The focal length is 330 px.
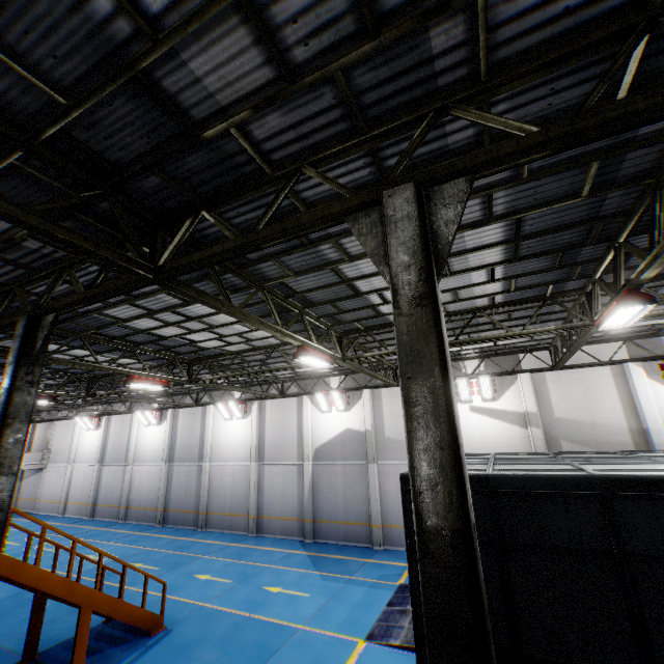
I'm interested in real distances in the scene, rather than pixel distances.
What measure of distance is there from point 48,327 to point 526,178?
9.00 meters

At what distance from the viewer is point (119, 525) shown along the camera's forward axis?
78.6 ft

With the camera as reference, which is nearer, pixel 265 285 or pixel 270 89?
pixel 270 89

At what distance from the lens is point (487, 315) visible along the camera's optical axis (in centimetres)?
1027

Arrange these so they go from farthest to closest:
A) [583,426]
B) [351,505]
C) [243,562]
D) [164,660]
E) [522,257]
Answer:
[351,505], [243,562], [583,426], [164,660], [522,257]

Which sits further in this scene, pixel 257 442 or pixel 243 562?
pixel 257 442

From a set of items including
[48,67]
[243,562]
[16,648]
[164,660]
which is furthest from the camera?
[243,562]

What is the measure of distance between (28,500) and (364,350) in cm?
3722

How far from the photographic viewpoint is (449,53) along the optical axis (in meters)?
3.45

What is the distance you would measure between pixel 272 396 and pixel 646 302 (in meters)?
18.0

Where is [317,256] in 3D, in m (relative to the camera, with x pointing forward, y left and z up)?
(7.20, 0.30, 1.63)

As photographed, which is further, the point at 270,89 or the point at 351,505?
the point at 351,505

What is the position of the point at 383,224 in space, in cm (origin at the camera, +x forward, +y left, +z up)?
(379, -59, 123)

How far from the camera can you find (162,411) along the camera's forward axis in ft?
85.7

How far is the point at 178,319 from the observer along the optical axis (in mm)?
10461

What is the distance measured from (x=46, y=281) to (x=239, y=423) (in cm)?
1657

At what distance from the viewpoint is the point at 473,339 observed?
33.6 feet

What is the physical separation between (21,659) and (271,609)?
6795 mm

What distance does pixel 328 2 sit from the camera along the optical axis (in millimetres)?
3002

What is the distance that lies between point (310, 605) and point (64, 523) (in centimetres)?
2472

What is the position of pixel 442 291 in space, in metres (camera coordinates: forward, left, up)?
(9.12, -3.03, 1.13)

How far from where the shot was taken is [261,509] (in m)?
20.2

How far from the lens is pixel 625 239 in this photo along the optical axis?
21.9ft
